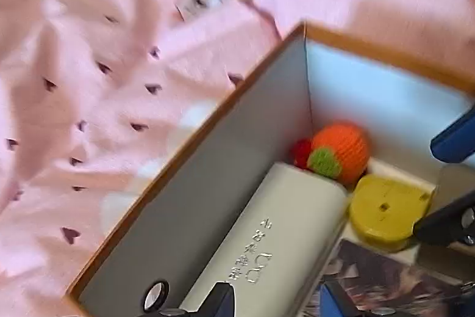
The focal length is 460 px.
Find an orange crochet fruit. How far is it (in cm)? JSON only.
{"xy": [340, 148], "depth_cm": 31.0}
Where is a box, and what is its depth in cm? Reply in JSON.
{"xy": [320, 79], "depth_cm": 30.5}
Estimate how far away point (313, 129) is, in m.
0.36
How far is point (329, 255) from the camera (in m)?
0.29
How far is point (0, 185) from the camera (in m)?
0.33
